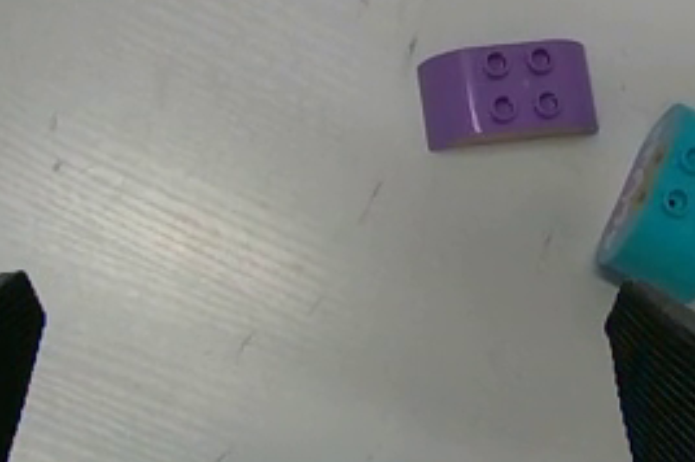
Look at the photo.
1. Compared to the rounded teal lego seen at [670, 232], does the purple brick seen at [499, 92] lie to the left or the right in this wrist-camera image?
Left.
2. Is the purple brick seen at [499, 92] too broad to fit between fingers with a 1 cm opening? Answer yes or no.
Yes.
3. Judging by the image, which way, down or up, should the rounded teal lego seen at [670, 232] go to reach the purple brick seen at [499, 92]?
Up.
